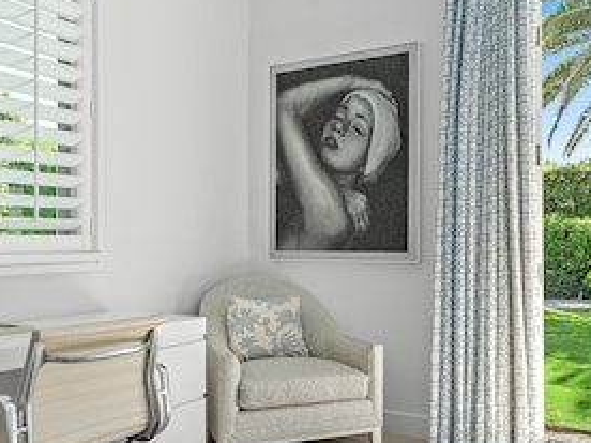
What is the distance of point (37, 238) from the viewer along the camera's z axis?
114 inches

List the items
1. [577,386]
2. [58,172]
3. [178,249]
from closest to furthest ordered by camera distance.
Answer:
[58,172] → [178,249] → [577,386]

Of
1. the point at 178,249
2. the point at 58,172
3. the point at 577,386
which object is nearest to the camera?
the point at 58,172

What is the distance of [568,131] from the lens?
194 inches

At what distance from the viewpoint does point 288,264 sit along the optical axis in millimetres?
4033

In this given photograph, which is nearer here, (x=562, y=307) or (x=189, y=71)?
(x=189, y=71)

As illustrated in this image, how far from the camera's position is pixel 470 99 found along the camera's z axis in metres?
3.25

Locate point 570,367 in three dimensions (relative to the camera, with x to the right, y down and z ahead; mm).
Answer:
(2125, 1121, 4727)

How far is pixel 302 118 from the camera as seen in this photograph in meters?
3.98

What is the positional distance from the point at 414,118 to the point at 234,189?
1.24 meters

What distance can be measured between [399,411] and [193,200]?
5.65 ft

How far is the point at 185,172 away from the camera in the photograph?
372 centimetres

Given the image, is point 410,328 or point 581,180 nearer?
point 410,328

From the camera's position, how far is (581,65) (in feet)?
14.8

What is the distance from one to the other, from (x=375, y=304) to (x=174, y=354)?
1369mm

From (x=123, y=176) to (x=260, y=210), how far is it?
3.50 ft

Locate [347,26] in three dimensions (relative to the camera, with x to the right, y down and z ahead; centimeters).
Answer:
(33, -117, 385)

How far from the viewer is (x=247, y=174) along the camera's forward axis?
4196mm

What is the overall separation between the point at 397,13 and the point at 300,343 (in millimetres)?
1969

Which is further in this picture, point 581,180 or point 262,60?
point 581,180

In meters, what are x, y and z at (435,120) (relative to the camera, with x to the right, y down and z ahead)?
(0.80, -0.56, 3.54)

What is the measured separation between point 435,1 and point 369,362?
2024 mm

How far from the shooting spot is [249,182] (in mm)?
4193
